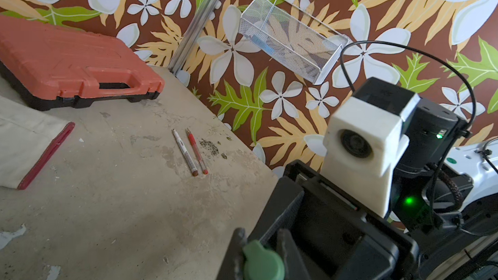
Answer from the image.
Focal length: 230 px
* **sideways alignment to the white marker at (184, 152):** left by 16.5 centimeters
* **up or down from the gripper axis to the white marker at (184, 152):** down
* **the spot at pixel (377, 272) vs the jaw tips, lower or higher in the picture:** lower
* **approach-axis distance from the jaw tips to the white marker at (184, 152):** 34.8 centimeters
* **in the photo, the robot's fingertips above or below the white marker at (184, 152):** below
